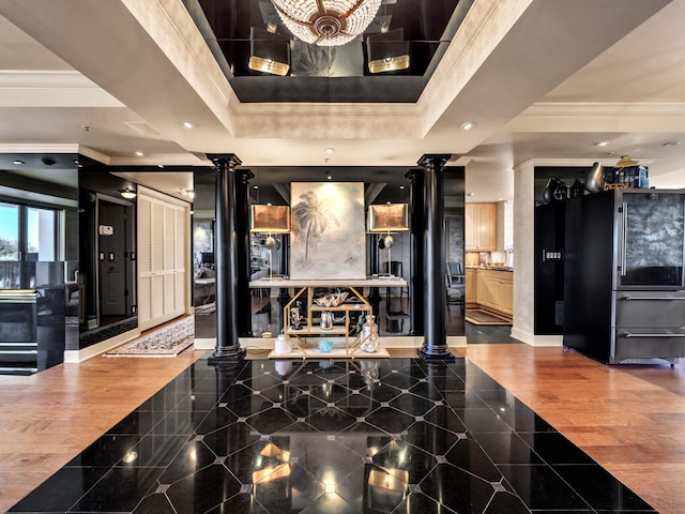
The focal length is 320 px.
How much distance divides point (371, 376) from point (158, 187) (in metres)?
4.99

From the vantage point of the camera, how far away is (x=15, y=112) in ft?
9.81

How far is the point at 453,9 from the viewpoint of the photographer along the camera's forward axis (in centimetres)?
221

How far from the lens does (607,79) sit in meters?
2.87

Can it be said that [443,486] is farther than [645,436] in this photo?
No

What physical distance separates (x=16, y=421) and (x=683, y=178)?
1014cm

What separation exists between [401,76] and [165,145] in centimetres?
286

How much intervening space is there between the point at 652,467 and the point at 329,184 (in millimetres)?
4126

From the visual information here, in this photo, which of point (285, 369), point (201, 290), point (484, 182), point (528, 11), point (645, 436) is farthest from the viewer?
point (484, 182)

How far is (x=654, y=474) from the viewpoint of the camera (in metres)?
1.96

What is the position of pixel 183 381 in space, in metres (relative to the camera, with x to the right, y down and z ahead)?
(-1.70, 1.33, 3.39)

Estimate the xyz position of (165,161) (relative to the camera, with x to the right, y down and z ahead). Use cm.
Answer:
(-254, -137, 453)

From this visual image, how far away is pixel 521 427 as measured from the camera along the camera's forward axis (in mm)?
2473

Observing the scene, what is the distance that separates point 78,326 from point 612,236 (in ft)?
22.0

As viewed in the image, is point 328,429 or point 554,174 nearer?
point 328,429

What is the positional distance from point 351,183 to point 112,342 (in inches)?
166

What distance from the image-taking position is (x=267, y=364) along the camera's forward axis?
3.89 m

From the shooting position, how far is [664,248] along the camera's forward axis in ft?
12.2

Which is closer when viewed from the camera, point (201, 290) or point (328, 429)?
point (328, 429)

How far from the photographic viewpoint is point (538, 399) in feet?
9.71

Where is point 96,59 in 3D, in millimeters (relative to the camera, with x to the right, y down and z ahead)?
(-1496, -1203, 1929)

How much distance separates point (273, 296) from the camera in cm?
469

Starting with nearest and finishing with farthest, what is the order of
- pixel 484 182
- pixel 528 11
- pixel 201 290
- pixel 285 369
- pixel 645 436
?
pixel 528 11, pixel 645 436, pixel 285 369, pixel 201 290, pixel 484 182
